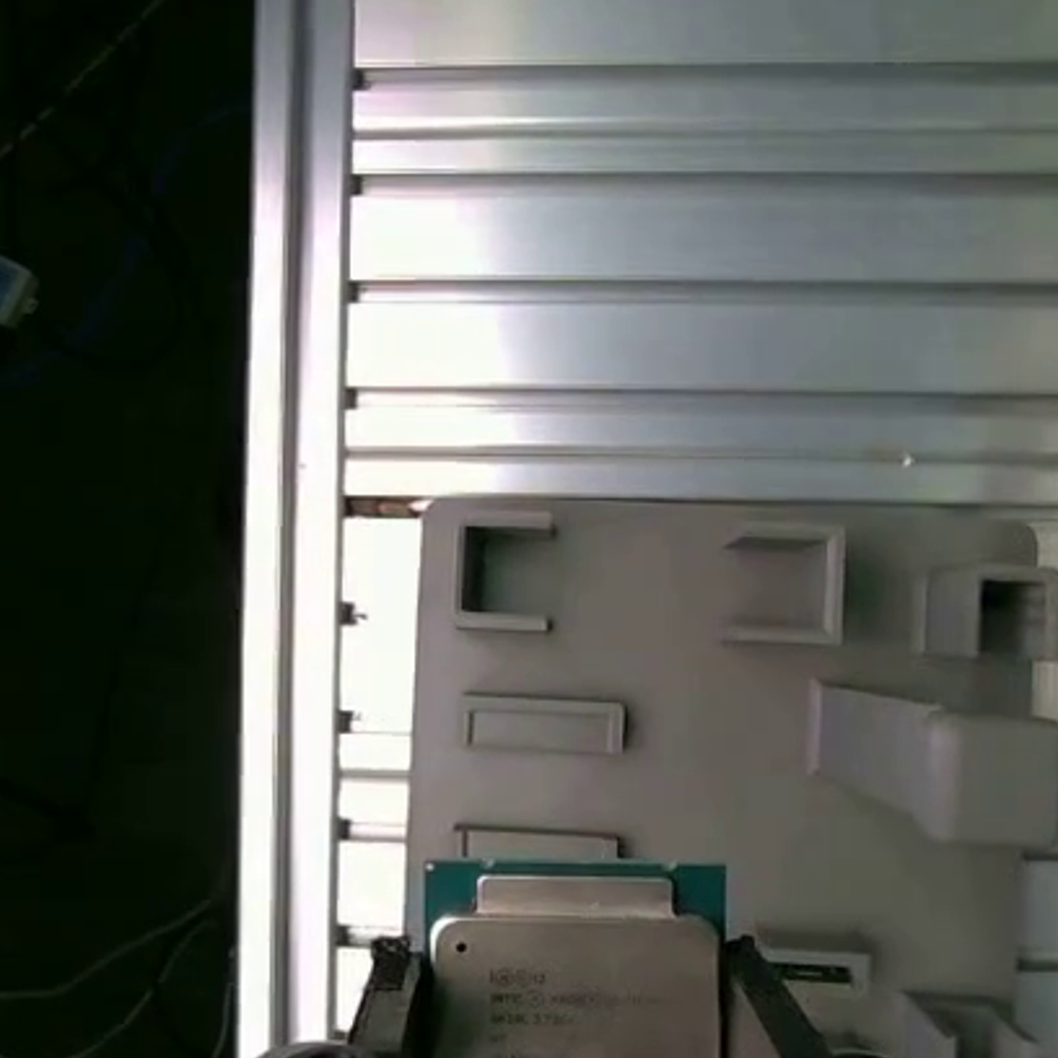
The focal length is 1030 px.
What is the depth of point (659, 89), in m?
0.372
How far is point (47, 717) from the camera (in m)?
1.234
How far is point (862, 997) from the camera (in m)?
0.338
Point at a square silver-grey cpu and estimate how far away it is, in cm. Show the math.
Pixel: (576, 986)
Endpoints: (439, 1026), (717, 1026)
Size in the image = 717 - 439 = 278 px
Real size ≈ 4.0 cm
Distance from the camera = focal length * real size / size in the image = 1030 * 4.0 / 278 = 14.8 cm
